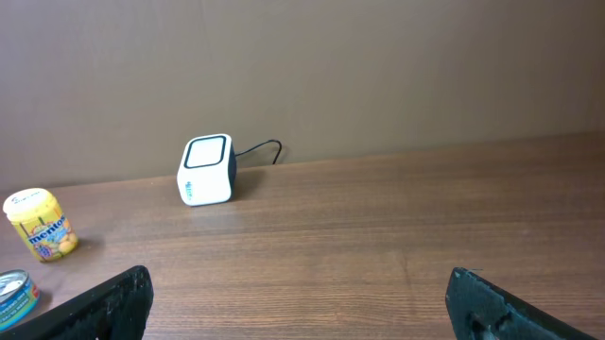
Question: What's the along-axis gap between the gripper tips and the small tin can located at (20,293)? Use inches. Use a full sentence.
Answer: Along the gripper's pointing direction, the small tin can located at (20,293) lies ahead of the fingertips by 7.3 in.

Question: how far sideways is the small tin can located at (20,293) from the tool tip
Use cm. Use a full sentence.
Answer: Laterally, the small tin can located at (20,293) lies away from the gripper tips by 32.4 cm left.

